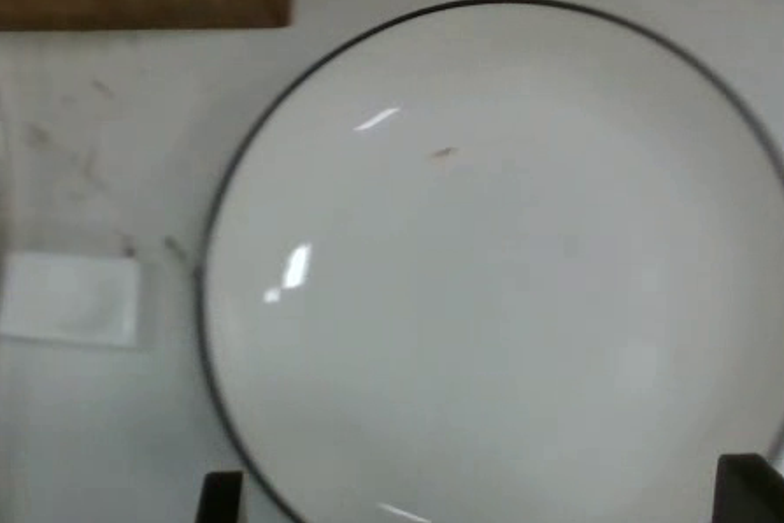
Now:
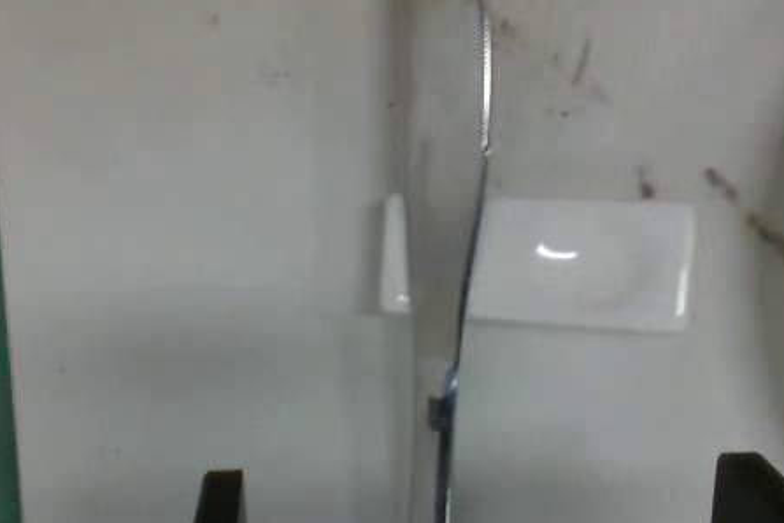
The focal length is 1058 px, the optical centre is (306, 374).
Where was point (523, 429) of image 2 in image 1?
[42, 416]
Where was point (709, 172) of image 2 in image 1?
[167, 240]
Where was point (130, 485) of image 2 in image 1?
out of view
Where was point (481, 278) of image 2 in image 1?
[7, 306]
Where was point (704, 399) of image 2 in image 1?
[157, 397]
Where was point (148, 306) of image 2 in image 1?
out of view
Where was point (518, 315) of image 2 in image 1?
[31, 333]
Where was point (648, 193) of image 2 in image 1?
[126, 254]
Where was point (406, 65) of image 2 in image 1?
out of view
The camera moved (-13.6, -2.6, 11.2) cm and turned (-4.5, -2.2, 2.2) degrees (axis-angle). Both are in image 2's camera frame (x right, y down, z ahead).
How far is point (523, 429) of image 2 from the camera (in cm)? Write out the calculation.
Same point in image 1: (42, 416)
Lens distortion: small
Corrected for the turn = (42, 416) rotated by (4.5, 2.2, -2.2) degrees = (85, 342)
Parallax in x = 85 - 523 = -438 px
Pixels from centre = 85 - 306 = -221 px
Depth = (focal length * move right - pixels from centre * move ahead) / parallax = (1058 * (-13.6) - (-221) * 11.2) / (-438) = (-14388.8 - (-2475.2)) / (-438) = -11913.6 / (-438) = 27.2 cm
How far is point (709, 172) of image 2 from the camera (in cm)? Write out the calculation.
Same point in image 1: (167, 240)
Lens distortion: small
Corrected for the turn = (167, 240) rotated by (4.5, 2.2, -2.2) degrees = (200, 160)
Parallax in x = 200 - 709 = -509 px
Pixels from centre = 200 - 306 = -106 px
Depth = (focal length * move right - pixels from centre * move ahead) / parallax = (1058 * (-13.6) - (-106) * 11.2) / (-509) = (-14388.8 - (-1187.2)) / (-509) = -13201.6 / (-509) = 25.9 cm
